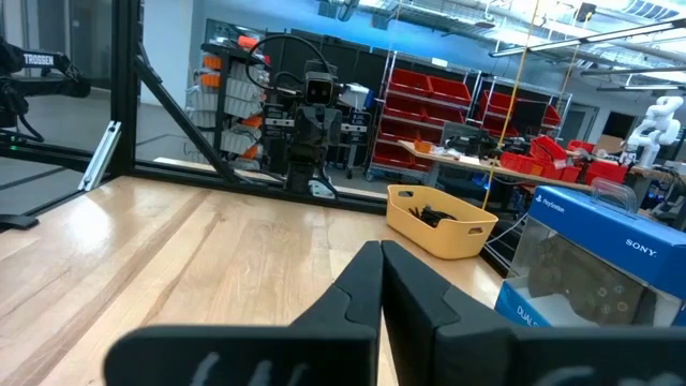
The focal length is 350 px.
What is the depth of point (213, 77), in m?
2.493
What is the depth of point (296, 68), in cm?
345.3
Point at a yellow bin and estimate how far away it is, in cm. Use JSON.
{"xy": [453, 240], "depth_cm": 58.4}
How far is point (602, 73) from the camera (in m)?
4.756
